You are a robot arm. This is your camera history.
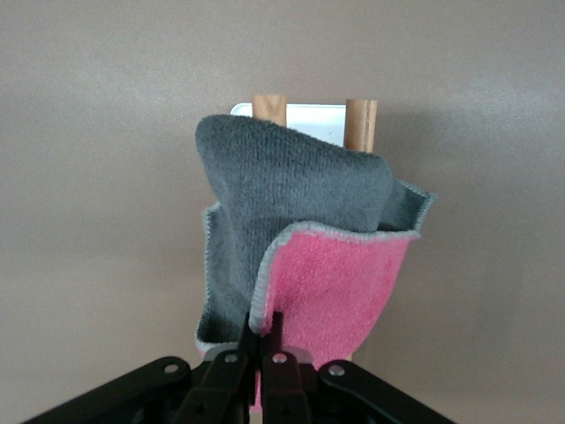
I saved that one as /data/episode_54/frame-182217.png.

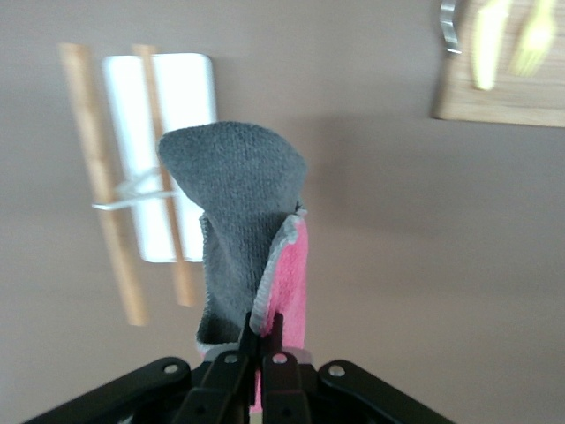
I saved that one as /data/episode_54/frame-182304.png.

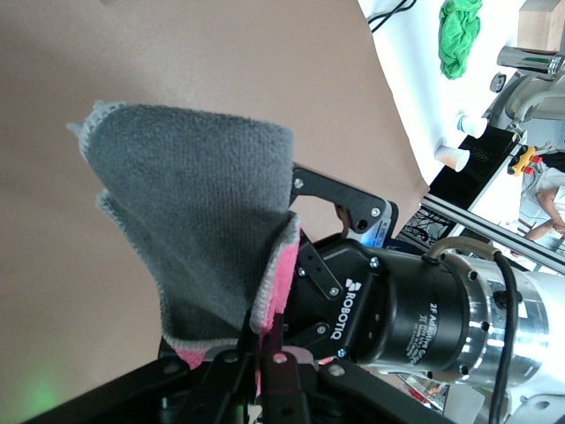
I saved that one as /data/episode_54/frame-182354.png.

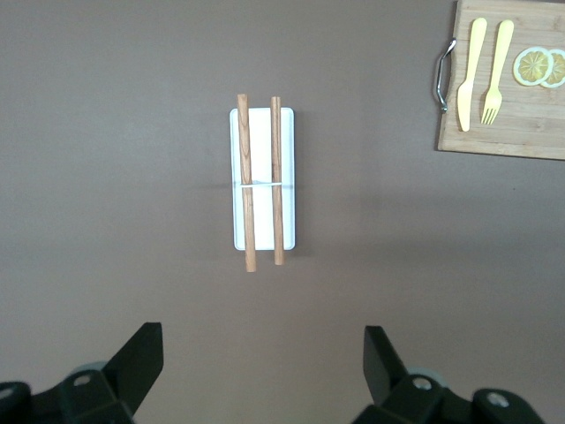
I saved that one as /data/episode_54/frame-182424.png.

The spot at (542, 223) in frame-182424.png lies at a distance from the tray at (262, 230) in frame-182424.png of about 49.6 cm.
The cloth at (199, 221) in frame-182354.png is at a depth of 15.4 cm.
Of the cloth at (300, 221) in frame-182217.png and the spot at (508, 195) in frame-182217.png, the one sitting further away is the spot at (508, 195) in frame-182217.png.
